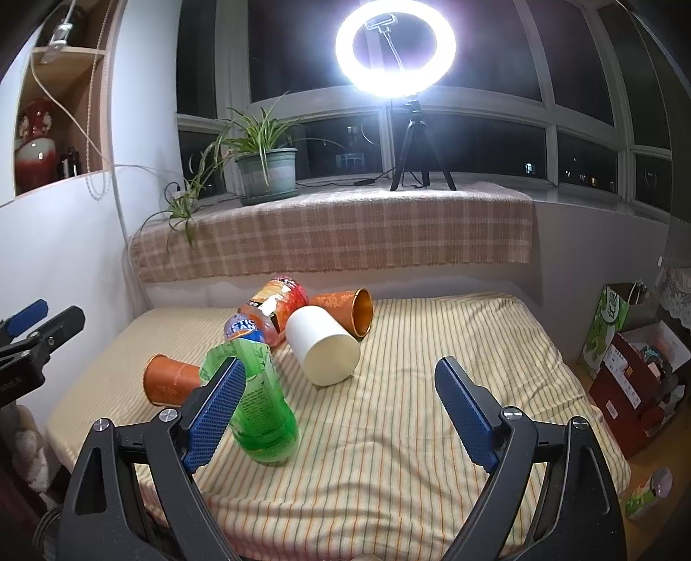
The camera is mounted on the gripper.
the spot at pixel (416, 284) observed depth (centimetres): 49
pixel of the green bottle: (259, 410)
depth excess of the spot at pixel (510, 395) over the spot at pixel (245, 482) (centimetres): 5
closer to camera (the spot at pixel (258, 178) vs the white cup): white cup
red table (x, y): not in the image
